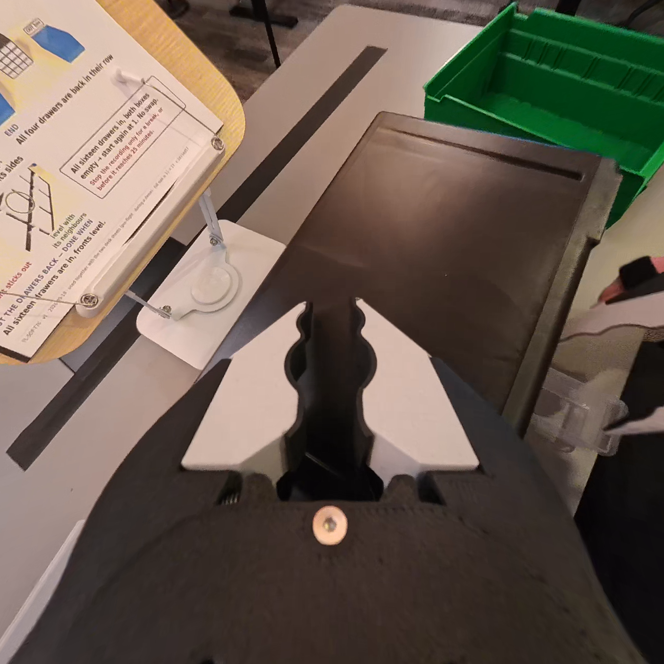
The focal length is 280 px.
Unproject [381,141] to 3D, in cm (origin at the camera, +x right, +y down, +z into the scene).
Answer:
(3.6, -13.5, 19.8)

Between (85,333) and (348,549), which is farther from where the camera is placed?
(85,333)

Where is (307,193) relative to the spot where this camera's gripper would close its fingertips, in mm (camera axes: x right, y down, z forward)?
(-41, -220, 322)

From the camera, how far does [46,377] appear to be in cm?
42.0

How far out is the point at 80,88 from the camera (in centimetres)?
23.6

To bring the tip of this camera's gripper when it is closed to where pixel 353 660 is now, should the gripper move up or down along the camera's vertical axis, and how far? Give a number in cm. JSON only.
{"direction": "down", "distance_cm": 5.8}

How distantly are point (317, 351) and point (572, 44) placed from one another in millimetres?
595

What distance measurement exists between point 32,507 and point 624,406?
2.378 ft

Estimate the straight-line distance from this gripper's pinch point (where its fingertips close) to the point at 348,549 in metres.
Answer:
0.117

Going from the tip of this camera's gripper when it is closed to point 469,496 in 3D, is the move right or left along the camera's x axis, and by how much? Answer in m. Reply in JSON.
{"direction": "right", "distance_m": 0.028}

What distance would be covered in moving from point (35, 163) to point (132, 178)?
64 mm

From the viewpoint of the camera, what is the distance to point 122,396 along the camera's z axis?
15.49 inches

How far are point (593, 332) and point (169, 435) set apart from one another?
31.8 cm

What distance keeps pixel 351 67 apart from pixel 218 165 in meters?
0.481

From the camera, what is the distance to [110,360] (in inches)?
16.35

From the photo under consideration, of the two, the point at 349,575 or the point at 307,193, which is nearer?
the point at 349,575

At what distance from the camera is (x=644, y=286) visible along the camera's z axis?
214mm

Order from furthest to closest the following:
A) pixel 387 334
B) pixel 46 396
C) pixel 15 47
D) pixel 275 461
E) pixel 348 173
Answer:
1. pixel 46 396
2. pixel 15 47
3. pixel 348 173
4. pixel 387 334
5. pixel 275 461

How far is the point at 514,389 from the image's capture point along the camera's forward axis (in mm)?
134

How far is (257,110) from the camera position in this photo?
22.18 inches

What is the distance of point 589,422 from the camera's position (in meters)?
0.308

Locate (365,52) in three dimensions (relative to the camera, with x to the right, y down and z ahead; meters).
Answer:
(0.069, -0.581, 0.578)

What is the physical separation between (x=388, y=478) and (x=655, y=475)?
0.408m

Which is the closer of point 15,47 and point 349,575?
point 349,575

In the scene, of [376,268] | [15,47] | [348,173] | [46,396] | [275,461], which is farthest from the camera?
[46,396]

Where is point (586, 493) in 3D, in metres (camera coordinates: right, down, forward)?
(0.268, 0.170, 0.294)

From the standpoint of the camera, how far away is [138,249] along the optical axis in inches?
9.75
